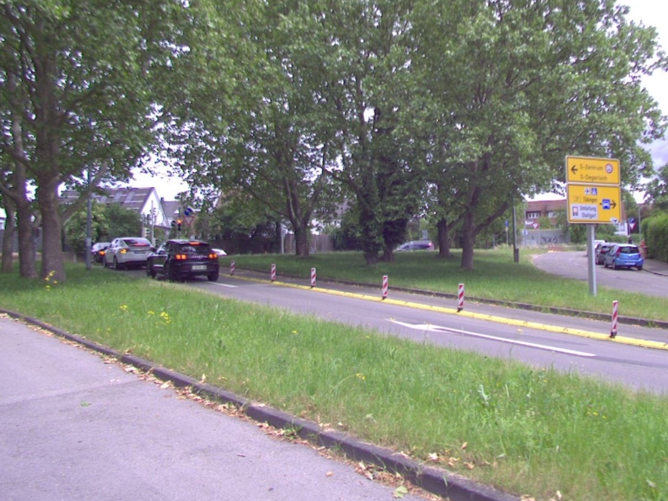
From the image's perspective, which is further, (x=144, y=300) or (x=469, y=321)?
(x=144, y=300)

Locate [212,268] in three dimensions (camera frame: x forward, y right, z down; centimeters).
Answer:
(2234, -463, 69)

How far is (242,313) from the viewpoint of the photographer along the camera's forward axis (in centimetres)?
1091

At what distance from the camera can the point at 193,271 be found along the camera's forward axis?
2202 cm

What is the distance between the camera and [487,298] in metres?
15.8

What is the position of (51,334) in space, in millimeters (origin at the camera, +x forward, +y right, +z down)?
(9277, -4345, 1252)

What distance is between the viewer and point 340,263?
33.7m

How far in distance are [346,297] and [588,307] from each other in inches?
270

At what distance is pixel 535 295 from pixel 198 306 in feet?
29.5

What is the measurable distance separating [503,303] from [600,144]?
36.9 ft

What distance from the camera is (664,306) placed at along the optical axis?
40.9ft

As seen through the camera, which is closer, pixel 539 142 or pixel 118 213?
pixel 539 142

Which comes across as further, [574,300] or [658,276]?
[658,276]

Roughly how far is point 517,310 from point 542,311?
0.63 m

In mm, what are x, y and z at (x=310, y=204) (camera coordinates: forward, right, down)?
(36786, -1461, -2944)

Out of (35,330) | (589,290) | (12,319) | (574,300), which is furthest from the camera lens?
(589,290)

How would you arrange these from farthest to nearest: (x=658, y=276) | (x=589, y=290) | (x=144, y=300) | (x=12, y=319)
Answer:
(x=658, y=276) → (x=589, y=290) → (x=144, y=300) → (x=12, y=319)

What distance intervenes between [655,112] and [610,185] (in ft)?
36.4

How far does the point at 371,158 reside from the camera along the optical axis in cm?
2509

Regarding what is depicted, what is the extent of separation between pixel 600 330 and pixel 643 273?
2242 centimetres

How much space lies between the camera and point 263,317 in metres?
10.8

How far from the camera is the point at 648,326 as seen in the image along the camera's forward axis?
11.4 metres

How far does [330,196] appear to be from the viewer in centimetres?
4198
